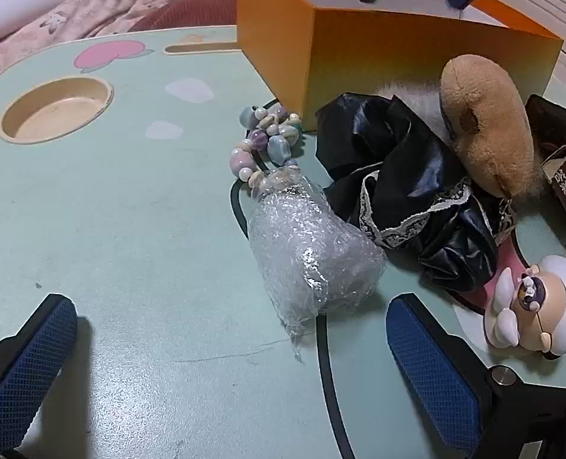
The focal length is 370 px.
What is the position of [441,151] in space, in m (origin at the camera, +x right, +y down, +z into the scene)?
(0.055, -0.025, 0.116)

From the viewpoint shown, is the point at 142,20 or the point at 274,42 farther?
the point at 142,20

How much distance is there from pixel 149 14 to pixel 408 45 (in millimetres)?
278

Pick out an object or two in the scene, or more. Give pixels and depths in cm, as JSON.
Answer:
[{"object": "white-haired figurine", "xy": [538, 303], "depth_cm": 9.2}, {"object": "brown plush toy", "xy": [485, 121], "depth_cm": 11.1}, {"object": "pale green lap table", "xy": [125, 241], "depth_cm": 13.0}]

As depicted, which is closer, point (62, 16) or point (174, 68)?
point (174, 68)

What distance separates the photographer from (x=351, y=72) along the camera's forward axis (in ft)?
0.54

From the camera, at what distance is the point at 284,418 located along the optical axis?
9.7 centimetres

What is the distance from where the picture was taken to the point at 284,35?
17.0 cm

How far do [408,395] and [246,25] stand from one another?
0.772 ft

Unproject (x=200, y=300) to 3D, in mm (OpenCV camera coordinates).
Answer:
(-27, 24, 119)

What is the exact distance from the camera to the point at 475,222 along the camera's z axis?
0.377 ft

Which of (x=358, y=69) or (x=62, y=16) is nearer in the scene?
(x=358, y=69)

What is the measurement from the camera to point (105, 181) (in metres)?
0.15

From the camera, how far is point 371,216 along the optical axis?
124 millimetres

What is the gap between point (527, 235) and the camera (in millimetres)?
155

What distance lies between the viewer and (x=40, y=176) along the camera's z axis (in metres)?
0.15

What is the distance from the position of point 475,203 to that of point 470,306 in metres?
0.04

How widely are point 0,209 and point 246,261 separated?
0.380 ft
